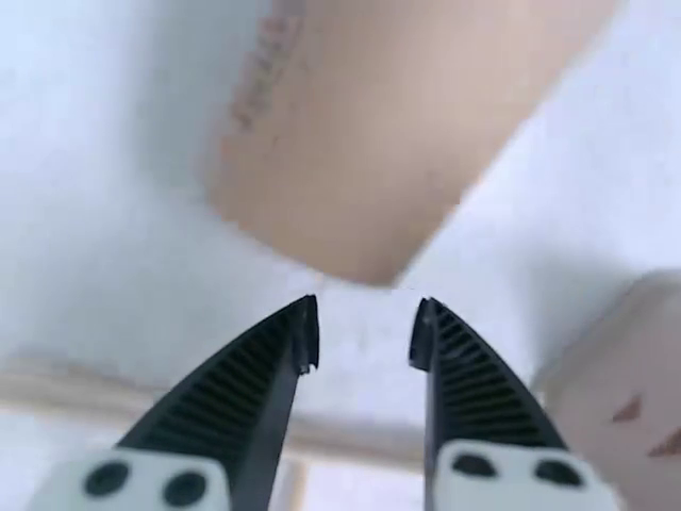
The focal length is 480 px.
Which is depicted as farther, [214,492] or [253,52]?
[253,52]

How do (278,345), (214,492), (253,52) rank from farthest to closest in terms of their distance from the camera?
1. (253,52)
2. (278,345)
3. (214,492)

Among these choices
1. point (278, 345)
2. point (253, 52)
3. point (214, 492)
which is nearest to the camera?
point (214, 492)

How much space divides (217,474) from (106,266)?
0.092 meters

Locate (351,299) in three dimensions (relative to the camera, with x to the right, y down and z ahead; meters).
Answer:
(0.000, 0.014, 0.152)

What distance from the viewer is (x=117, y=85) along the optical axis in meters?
0.136

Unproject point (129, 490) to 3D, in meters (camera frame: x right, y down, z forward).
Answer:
(-0.032, 0.034, 0.070)

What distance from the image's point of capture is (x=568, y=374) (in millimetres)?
150

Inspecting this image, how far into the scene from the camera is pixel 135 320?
146 millimetres

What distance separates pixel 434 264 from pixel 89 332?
4.24 inches

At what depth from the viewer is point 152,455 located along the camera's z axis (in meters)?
0.077

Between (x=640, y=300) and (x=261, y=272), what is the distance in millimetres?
118

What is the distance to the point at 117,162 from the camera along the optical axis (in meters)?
0.139

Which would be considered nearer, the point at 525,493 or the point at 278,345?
the point at 525,493

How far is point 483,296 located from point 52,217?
133mm

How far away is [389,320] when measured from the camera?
0.505ft

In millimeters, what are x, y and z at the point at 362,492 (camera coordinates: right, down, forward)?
(4, 80, 162)

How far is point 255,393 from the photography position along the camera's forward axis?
3.79 inches

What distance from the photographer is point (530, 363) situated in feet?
0.528

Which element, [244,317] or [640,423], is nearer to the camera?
[640,423]

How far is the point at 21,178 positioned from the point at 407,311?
0.120 m

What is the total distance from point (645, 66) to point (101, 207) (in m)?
0.170

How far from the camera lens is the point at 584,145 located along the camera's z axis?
0.151 m
